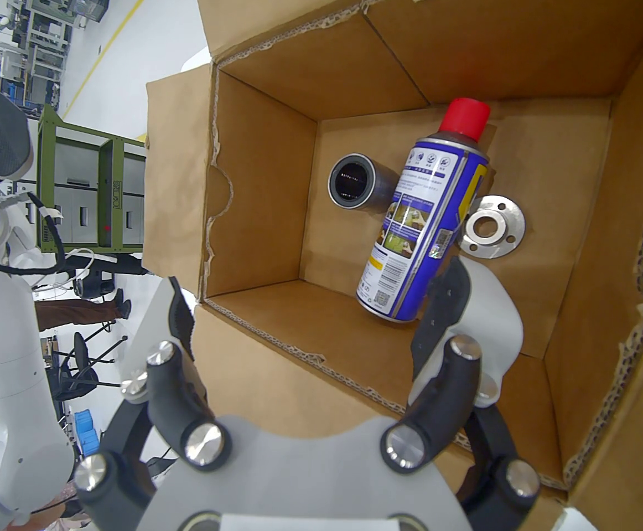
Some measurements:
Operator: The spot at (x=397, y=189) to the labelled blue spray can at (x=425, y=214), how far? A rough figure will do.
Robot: around 4 cm
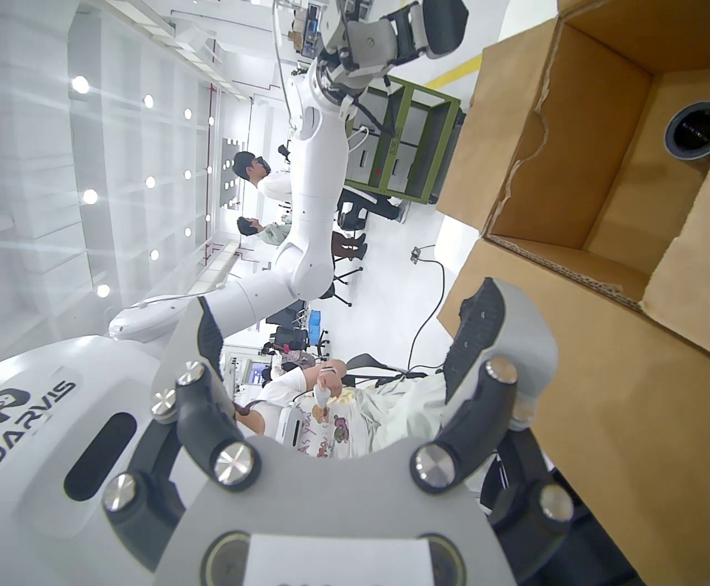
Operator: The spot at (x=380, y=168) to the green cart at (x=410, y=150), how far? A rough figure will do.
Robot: around 28 cm
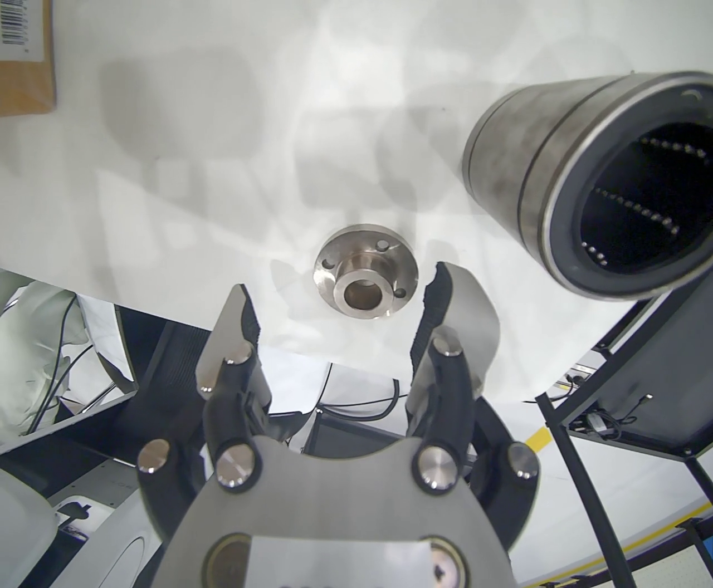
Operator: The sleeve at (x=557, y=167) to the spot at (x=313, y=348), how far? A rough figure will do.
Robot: around 17 cm
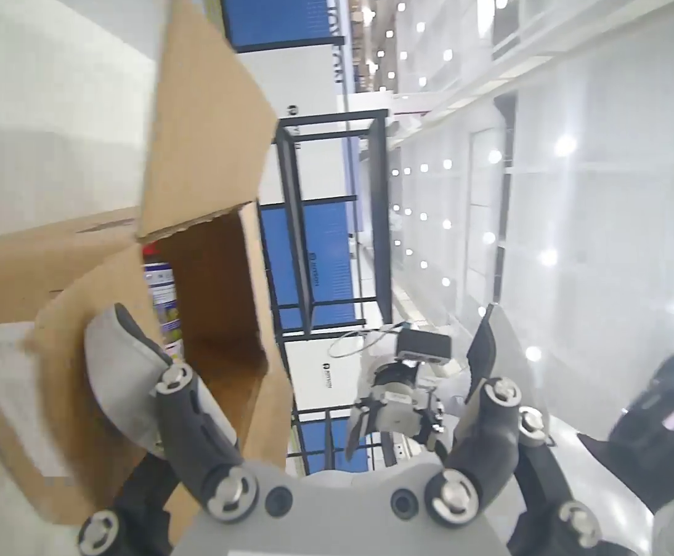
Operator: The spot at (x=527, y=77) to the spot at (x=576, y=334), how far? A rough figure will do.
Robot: around 412 cm
